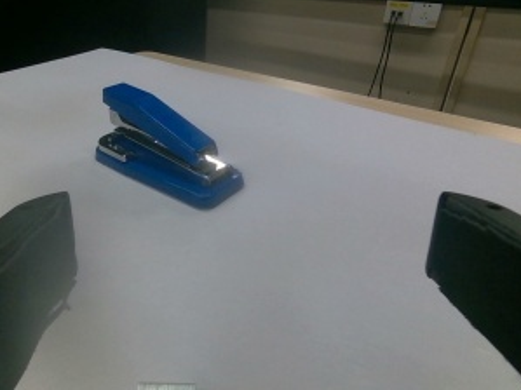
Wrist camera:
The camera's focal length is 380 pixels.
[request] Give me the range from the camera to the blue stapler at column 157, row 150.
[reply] 11.6 inches
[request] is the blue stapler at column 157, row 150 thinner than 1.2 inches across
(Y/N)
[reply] N
